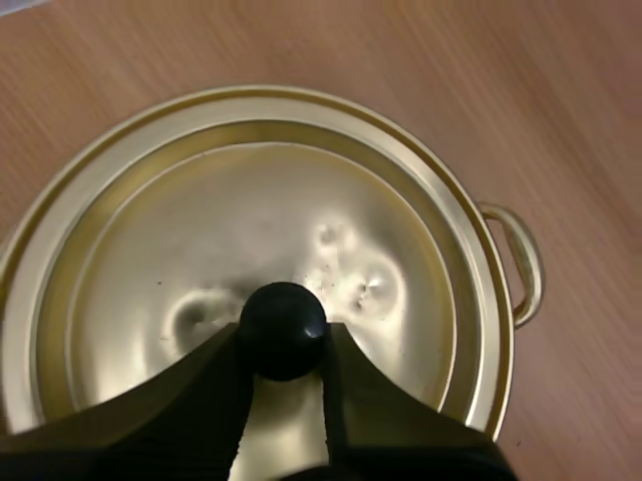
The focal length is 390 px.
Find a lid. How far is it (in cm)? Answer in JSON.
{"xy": [226, 192], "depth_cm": 13.8}
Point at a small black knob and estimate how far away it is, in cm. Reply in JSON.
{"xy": [284, 326], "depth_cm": 11.4}
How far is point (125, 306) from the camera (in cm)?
12.8
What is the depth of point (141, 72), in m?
0.20
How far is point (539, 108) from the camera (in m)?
0.28
